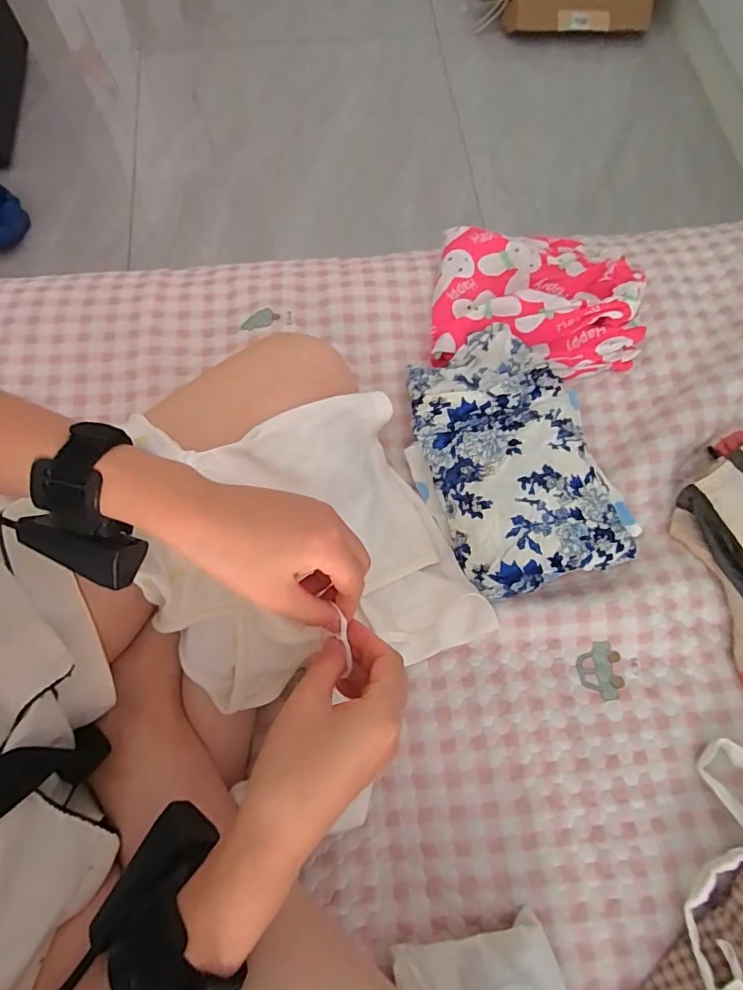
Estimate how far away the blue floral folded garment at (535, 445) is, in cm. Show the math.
Endpoints: (476, 332), (597, 570)
Actual span ~ 23.9 cm
Span in the image = sqrt((597 - 476)**2 + (570 - 332)**2) = 267 px
Focal length ~ 510 px
Distance = focal length * actual span / span in the image = 510 * 23.9 / 267 = 45.7 cm
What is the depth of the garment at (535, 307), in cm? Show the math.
Endpoints: (430, 309), (645, 330)
Actual span ~ 22.2 cm
Span in the image = sqrt((645 - 430)**2 + (330 - 309)**2) = 216 px
Distance = focal length * actual span / span in the image = 510 * 22.2 / 216 = 52.4 cm
